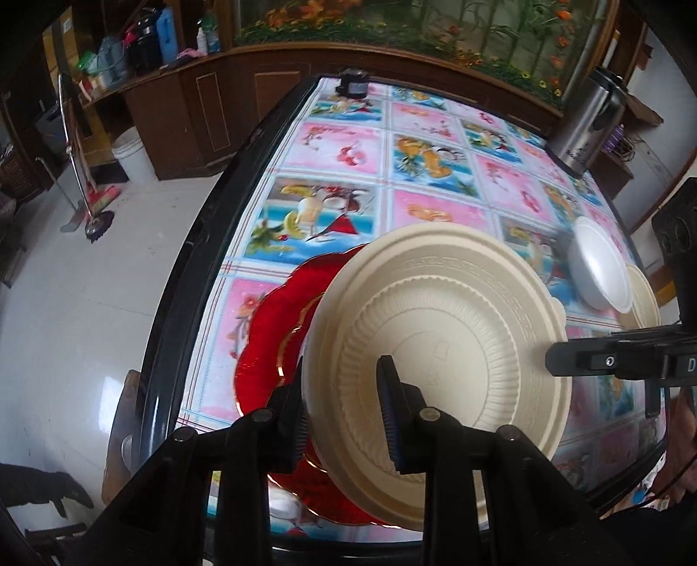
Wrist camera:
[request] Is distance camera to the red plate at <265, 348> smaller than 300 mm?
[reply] Yep.
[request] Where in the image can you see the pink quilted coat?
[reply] Not found.
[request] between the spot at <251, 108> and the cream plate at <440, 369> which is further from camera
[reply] The spot at <251, 108>.
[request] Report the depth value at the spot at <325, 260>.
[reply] About 201 mm.
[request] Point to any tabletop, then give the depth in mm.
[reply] <435, 204>, 304 mm
